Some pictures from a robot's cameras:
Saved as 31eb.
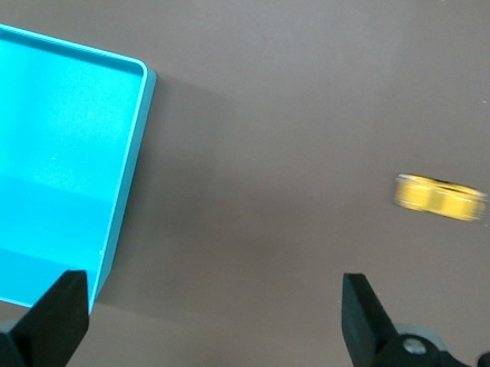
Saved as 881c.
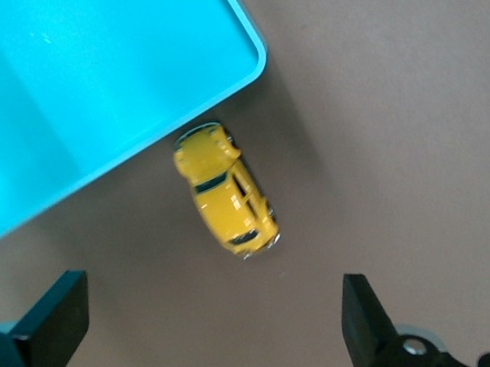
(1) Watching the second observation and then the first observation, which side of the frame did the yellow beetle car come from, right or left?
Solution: left
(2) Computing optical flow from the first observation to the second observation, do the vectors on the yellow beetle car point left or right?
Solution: left
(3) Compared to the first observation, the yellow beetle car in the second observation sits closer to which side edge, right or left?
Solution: left
